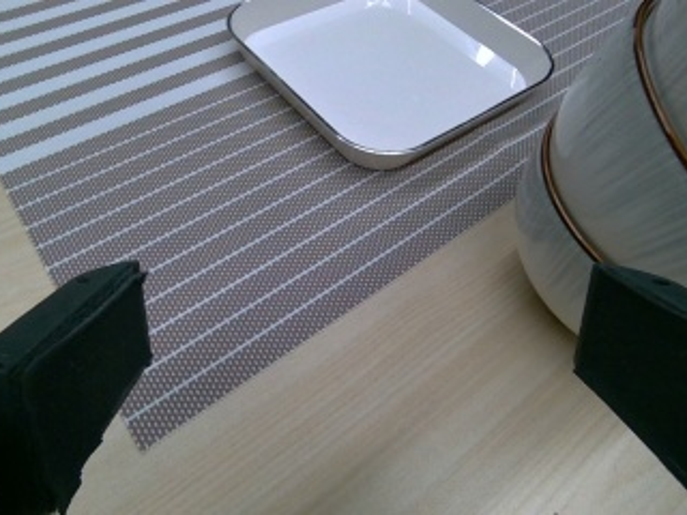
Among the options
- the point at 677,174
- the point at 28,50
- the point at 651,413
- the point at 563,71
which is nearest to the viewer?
the point at 651,413

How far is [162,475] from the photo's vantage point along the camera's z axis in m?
0.155

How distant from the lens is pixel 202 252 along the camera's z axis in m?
0.203

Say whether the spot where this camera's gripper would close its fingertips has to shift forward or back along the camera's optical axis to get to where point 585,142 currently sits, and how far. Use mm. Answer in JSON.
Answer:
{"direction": "forward", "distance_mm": 29}

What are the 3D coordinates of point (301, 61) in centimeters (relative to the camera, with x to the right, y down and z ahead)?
(-2.5, -11.8, 27.8)

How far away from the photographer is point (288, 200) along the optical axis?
0.731 ft

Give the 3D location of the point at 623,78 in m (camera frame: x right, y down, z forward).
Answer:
(0.076, -0.049, 0.130)

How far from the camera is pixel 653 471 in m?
0.175

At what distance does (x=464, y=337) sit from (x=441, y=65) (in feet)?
0.589

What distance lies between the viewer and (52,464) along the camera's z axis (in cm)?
6.0

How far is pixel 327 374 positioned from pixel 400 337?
1.33 inches

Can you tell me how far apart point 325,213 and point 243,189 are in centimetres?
4.1

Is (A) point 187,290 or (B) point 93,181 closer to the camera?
(A) point 187,290

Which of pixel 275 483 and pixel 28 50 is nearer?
pixel 275 483

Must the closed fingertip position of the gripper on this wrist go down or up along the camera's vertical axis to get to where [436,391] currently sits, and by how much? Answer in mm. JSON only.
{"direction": "down", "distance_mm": 44}

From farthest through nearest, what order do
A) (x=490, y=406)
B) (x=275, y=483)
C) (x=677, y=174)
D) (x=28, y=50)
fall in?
(x=28, y=50) > (x=490, y=406) > (x=275, y=483) > (x=677, y=174)

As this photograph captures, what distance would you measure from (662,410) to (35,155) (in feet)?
0.859

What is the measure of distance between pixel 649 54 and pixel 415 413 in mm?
133

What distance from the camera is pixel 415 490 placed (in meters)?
0.161

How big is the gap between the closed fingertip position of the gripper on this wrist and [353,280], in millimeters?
90

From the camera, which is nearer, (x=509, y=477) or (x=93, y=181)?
(x=509, y=477)

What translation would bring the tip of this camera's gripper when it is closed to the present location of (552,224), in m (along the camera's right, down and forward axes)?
(0.065, -0.019, 0.044)

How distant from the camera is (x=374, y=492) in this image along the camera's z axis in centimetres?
16.0

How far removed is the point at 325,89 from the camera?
0.875 feet

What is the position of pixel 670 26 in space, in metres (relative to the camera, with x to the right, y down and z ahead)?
(0.082, -0.058, 0.120)

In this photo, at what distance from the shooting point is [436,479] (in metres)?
0.164

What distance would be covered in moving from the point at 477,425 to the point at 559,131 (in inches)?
4.27
